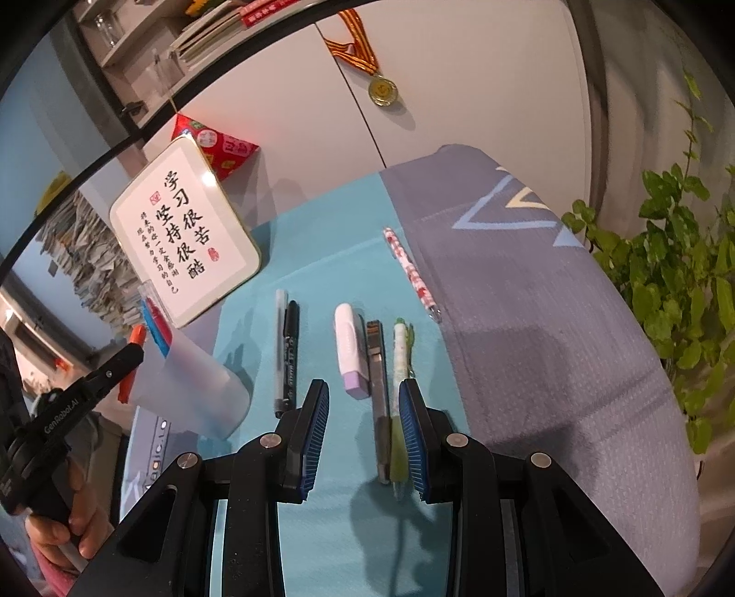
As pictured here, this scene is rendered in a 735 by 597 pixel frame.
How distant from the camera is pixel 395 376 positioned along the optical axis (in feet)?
0.629

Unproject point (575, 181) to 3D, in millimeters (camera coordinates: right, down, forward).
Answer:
(548, -346, 526)

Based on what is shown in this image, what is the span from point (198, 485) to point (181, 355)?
0.153m

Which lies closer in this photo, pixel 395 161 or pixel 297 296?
pixel 297 296

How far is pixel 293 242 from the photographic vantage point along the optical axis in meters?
0.378

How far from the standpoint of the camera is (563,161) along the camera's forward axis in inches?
19.39

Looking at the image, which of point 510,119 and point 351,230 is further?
point 510,119

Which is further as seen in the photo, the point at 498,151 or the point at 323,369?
the point at 498,151

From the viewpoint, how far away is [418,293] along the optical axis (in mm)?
230

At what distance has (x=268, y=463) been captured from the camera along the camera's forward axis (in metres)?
0.068

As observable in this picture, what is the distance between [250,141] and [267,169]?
8.2cm

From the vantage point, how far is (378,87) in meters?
0.413

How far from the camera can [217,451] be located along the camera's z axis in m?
0.215

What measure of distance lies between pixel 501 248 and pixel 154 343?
0.320 metres

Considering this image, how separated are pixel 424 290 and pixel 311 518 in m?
0.193

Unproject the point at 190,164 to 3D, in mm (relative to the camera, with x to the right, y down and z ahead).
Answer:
(-240, -206, 294)

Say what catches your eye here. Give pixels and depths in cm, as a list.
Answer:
- white-and-lilac correction tape (350,349): 20.1 cm
- patterned pen (412,274): 24.1 cm
- framed sign (184,230): 32.4 cm
- translucent pen cup (202,372): 19.6 cm
- dark slim pen (378,395): 19.2 cm
- green pen (401,368): 19.3 cm

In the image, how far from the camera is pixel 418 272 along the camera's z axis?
0.251 m
